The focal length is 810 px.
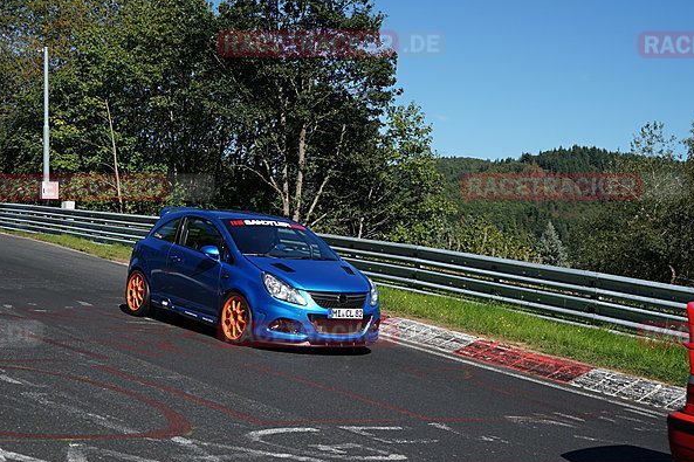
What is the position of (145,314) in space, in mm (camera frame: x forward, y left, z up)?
(11517, 2879, -1187)

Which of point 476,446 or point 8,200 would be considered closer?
point 476,446

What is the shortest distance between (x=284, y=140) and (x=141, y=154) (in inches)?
385

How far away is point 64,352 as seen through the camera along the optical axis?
8555mm

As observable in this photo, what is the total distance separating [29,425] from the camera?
5.87m

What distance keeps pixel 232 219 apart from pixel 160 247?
3.93ft

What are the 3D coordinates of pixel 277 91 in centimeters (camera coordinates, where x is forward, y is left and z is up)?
(4294, 369, 744)

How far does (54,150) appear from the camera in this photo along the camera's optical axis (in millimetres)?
45182

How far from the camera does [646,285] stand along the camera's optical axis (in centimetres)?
1155

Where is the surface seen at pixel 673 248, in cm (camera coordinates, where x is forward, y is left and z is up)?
(5088, -2042, -109)

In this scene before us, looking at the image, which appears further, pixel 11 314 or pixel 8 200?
pixel 8 200

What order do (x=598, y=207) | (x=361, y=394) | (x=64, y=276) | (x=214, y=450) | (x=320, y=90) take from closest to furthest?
(x=214, y=450) → (x=361, y=394) → (x=64, y=276) → (x=320, y=90) → (x=598, y=207)

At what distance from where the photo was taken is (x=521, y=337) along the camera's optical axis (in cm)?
1161

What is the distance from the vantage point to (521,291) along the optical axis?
13.5 m

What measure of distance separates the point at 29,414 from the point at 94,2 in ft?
174

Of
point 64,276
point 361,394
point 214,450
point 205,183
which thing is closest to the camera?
point 214,450

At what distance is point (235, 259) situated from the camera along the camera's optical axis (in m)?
10.2

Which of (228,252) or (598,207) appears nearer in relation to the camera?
(228,252)

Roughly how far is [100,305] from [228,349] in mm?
3589

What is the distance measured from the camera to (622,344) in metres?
11.2

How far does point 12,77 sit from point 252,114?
773 inches

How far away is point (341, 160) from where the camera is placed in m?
44.1

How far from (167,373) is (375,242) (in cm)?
868
